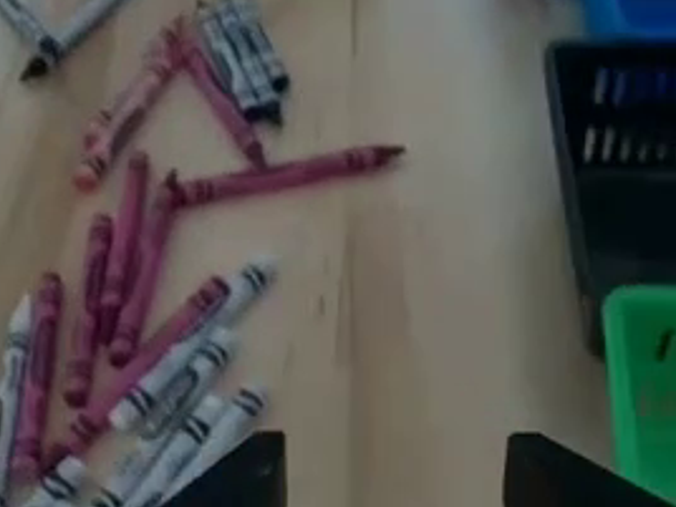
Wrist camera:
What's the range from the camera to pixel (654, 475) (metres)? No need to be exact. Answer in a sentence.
Measured from the camera, pixel (654, 475) is 0.24 m away.

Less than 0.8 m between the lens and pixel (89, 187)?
yes

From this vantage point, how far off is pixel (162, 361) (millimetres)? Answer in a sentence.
The distance from the camera to pixel (162, 361) is 274 mm.

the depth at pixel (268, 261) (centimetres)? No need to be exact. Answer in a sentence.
In this image, the depth of pixel (268, 261) is roughly 30 cm.

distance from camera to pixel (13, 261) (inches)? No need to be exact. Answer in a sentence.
Along the camera's viewing axis, pixel (13, 261) is 12 in out.

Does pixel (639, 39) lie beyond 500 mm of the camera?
no

